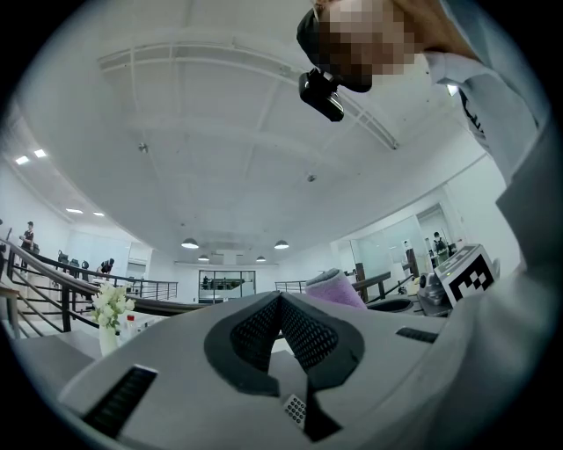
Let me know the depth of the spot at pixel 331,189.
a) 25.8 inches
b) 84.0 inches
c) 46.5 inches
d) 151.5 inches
d)
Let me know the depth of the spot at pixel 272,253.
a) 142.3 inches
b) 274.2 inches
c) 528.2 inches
b)
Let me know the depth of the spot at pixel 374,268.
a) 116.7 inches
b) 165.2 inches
b)
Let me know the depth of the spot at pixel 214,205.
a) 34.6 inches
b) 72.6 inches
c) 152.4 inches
c)
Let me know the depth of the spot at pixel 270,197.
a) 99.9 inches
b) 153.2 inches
b)
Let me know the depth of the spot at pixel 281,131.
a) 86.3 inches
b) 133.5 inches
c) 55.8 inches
a)
